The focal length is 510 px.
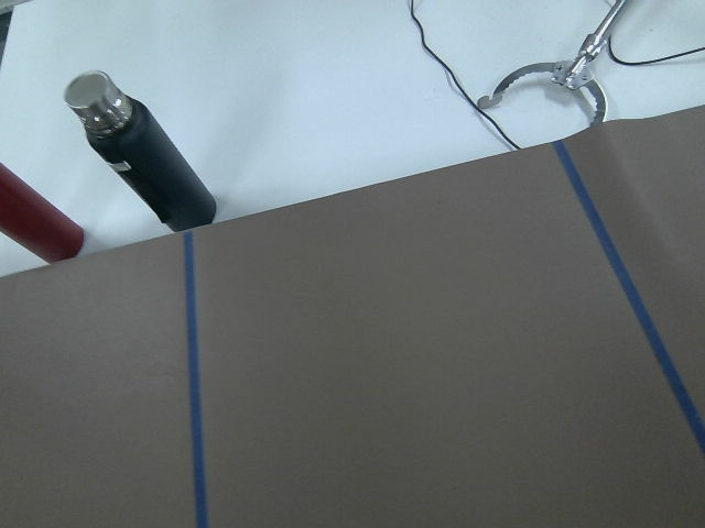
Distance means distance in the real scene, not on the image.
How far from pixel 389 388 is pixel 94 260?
1.147 feet

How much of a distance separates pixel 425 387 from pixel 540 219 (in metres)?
0.20

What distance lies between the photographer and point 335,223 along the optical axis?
52.4 cm

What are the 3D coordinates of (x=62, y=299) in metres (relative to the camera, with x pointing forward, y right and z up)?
(0.538, -0.306, -0.034)

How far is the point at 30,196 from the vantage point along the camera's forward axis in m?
0.58

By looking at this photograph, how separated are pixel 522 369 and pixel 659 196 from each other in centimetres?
21.6

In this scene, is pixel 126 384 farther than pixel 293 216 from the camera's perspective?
No

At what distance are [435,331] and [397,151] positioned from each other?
0.27 meters

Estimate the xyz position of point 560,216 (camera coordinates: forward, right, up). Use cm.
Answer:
(48.7, 19.7, 4.8)

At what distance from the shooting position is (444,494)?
397 mm

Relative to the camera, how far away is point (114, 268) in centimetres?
54.4

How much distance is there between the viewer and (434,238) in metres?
0.50

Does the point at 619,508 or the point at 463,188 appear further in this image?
the point at 463,188

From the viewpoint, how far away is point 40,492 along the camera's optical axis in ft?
1.48

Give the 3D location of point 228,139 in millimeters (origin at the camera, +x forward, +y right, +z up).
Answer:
(695, -169, 174)

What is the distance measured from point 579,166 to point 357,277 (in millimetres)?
246

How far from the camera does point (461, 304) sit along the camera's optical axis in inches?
18.23

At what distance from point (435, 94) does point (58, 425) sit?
0.57 metres

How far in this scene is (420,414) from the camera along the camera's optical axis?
1.400 feet

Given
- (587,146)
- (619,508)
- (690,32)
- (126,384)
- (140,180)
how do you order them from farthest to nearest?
(690,32) > (140,180) > (587,146) > (126,384) > (619,508)

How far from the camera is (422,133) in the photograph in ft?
2.11

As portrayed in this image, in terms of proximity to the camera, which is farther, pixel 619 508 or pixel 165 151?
pixel 165 151

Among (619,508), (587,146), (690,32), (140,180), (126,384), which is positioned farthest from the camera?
(690,32)
